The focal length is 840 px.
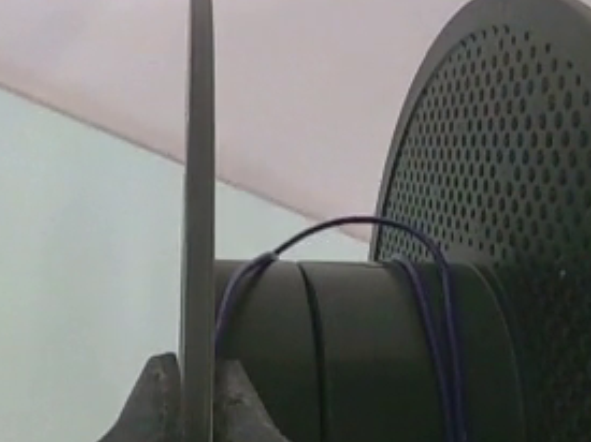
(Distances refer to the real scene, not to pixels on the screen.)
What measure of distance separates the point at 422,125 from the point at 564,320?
0.294 feet

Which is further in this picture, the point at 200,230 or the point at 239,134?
the point at 239,134

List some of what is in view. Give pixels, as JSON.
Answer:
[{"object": "cable", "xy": [454, 363]}]

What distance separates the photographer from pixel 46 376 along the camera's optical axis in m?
0.552

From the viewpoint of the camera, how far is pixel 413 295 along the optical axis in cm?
18.0

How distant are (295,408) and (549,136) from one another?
0.068 metres

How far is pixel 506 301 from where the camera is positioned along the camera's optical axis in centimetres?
16.7

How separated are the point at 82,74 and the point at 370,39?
21.4cm

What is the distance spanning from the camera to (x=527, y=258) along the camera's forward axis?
158 millimetres

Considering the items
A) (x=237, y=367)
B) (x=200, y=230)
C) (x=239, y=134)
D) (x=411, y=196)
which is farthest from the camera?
(x=239, y=134)

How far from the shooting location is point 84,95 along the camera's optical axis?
0.647 meters

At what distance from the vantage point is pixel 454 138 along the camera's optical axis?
199mm

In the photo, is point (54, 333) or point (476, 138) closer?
point (476, 138)

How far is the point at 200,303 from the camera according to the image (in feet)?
0.344

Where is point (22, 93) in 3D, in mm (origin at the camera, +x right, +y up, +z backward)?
(-209, 99, -630)

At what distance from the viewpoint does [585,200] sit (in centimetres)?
14.0

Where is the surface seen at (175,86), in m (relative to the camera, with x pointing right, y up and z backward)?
(-0.094, 0.105, -0.649)

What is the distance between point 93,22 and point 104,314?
20.8cm
